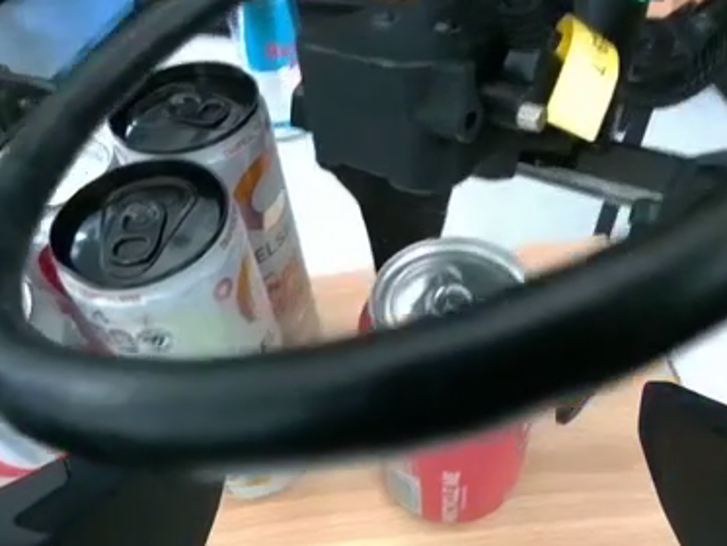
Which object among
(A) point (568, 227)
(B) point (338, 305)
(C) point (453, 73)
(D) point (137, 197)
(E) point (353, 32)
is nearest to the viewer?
(C) point (453, 73)

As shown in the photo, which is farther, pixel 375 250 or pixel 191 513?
pixel 375 250

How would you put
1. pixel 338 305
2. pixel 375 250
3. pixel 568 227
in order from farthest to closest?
pixel 568 227, pixel 338 305, pixel 375 250

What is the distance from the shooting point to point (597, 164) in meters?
0.188

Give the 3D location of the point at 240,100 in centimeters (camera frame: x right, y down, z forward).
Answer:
(-4.3, -6.1, 22.7)

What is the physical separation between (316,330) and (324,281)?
0.049m

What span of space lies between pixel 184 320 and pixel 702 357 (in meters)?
0.308

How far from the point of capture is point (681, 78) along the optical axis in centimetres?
18.1

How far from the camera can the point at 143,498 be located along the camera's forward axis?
74 mm

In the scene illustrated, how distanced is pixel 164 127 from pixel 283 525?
0.174m

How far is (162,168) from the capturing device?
0.203 metres

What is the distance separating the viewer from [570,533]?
26.2 centimetres

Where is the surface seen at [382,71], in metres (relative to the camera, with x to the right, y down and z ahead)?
(0.005, -0.049, 0.156)

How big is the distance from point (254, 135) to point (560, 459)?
0.195 m

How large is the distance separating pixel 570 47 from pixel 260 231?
0.450 ft

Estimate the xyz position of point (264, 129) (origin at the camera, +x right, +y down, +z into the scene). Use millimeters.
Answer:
(-35, -51, 226)

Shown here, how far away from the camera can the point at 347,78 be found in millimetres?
165

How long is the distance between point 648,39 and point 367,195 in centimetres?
10.1

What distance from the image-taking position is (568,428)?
0.967 ft

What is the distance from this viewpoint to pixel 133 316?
18.0 cm

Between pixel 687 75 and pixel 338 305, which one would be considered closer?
pixel 687 75

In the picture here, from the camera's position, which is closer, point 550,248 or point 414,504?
point 414,504

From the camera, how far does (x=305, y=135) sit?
532 millimetres
